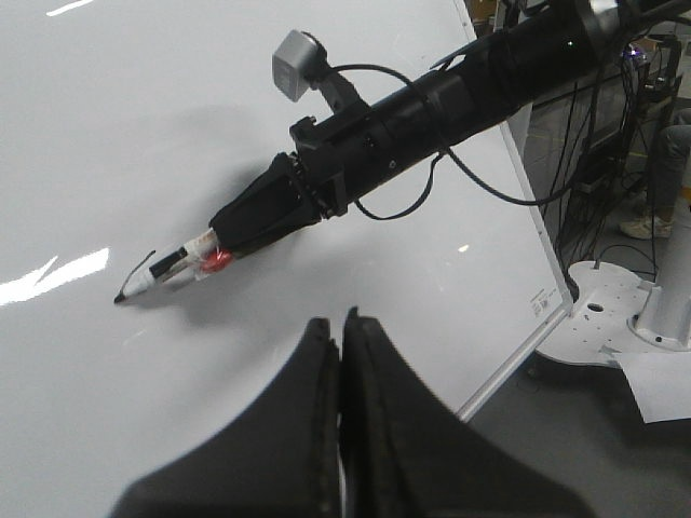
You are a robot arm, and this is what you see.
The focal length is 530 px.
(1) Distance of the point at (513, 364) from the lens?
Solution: Close to 67.7 cm.
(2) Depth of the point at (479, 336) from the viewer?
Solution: I'd say 63.4 cm.
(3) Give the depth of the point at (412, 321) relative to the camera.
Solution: Around 56.3 cm.
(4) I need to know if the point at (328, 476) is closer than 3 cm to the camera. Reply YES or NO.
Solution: NO.
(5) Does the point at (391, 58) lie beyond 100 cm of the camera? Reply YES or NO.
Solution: NO.
